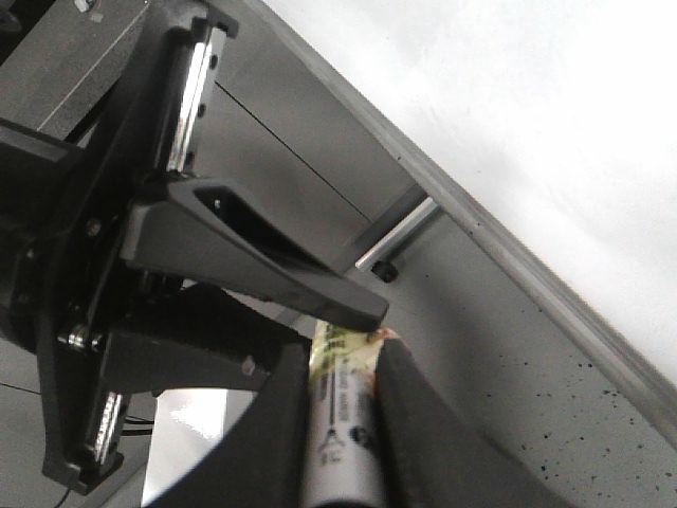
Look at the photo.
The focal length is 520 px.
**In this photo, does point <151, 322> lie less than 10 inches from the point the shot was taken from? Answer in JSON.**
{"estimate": true}

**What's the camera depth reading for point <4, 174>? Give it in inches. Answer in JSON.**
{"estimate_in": 5.5}

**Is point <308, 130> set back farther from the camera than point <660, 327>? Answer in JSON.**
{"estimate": true}

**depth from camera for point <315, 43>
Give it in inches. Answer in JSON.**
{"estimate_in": 17.6}

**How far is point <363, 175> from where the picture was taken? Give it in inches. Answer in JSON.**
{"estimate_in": 49.2}

